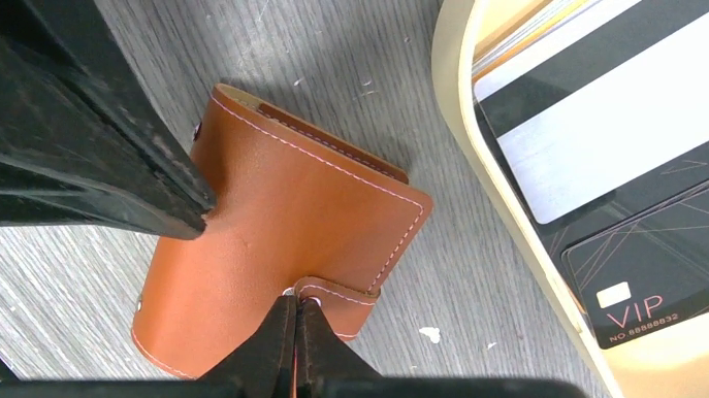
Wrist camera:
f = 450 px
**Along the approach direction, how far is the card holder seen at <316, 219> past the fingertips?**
1.6 centimetres

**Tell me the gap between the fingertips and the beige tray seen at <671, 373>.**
15.9 centimetres

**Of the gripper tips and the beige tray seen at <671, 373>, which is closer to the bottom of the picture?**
the beige tray seen at <671, 373>

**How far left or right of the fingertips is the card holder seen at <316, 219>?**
right: 0.7 centimetres

